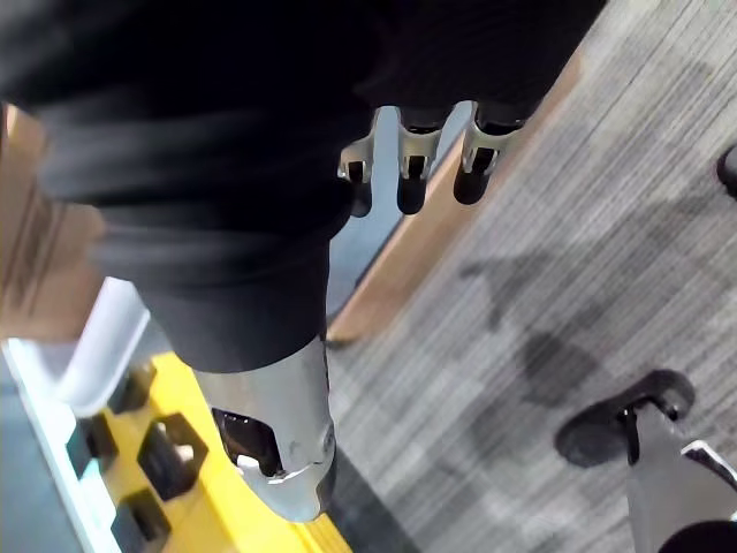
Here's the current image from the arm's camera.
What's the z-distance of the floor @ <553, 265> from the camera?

That's 53.7 cm.

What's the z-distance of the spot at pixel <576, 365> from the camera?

That's 52.1 cm.

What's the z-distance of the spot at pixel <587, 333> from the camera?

That's 51.4 cm.

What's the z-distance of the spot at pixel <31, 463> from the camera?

That's 102.6 cm.

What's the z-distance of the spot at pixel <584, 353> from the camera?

That's 51.7 cm.

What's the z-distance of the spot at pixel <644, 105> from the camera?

That's 48.3 cm.

